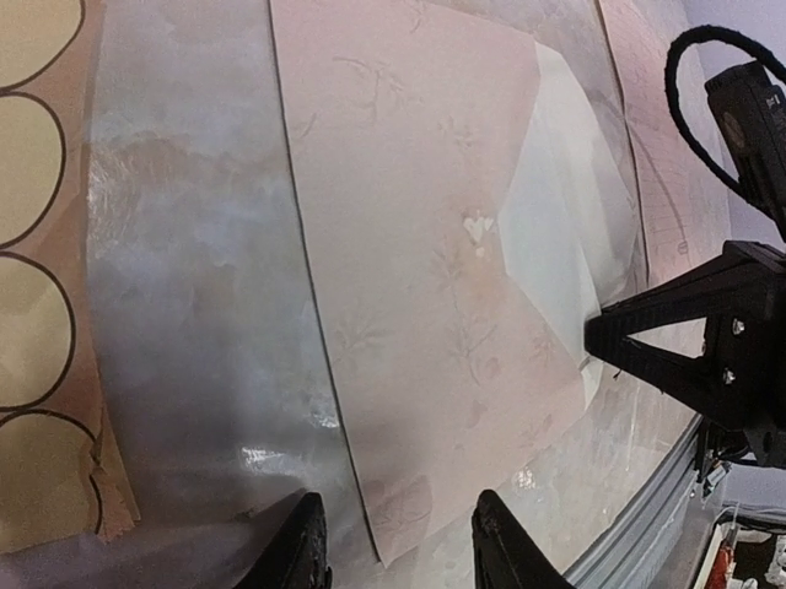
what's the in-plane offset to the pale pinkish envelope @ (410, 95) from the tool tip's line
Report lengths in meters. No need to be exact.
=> Right by 0.00 m and up by 0.09 m.
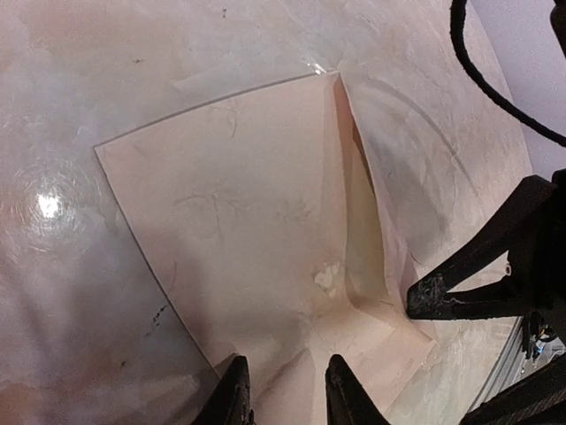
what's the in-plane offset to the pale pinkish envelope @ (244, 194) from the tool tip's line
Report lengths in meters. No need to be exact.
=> Left by 0.01 m and up by 0.05 m.
